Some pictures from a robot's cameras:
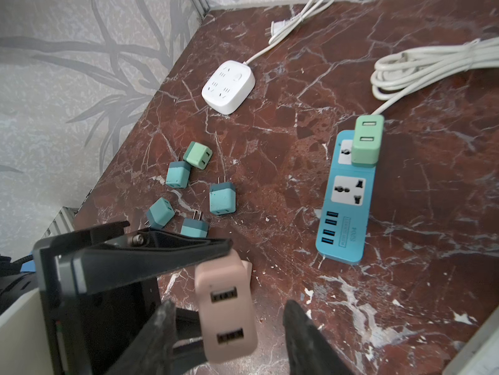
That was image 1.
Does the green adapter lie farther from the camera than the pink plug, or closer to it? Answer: Farther
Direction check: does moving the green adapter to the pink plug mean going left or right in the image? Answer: Left
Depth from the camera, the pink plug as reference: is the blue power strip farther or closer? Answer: Farther
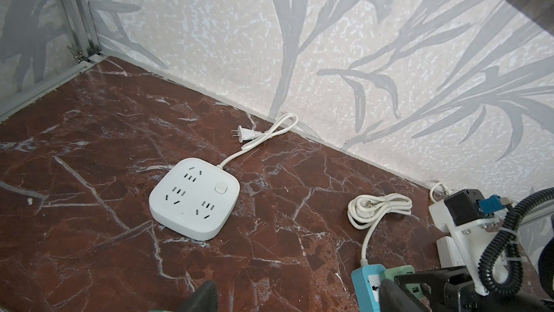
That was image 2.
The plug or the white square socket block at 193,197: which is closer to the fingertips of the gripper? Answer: The white square socket block
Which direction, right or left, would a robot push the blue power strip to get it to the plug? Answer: Left
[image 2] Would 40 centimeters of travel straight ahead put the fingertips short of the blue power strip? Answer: Nope
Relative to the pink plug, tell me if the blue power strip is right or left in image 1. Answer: Right
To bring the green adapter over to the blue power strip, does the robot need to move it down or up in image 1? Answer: Down
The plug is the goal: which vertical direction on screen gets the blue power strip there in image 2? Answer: Up
